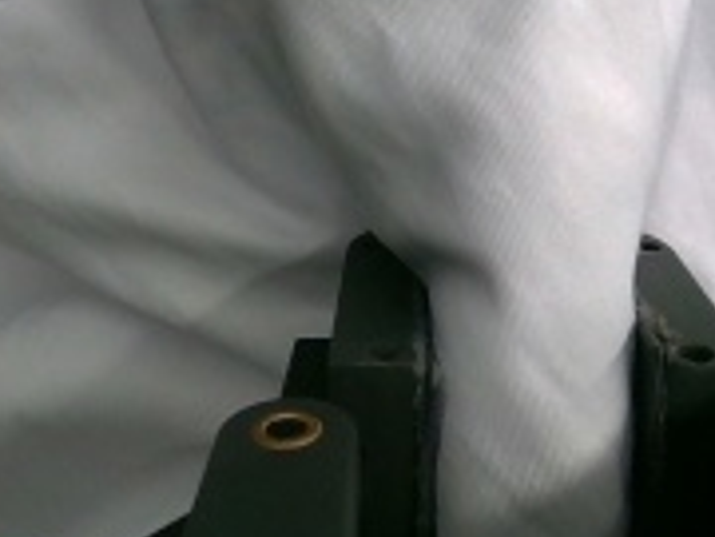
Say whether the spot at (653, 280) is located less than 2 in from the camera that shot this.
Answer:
no
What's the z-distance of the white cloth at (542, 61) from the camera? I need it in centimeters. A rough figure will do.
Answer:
Depth: 8 cm.
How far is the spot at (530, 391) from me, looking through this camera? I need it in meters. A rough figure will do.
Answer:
Maybe 0.08 m.
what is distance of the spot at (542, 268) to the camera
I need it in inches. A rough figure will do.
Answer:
That's 3 in.
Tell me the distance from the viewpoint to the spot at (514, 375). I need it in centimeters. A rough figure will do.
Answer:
It's about 8 cm away.
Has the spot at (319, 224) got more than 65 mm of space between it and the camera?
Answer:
yes
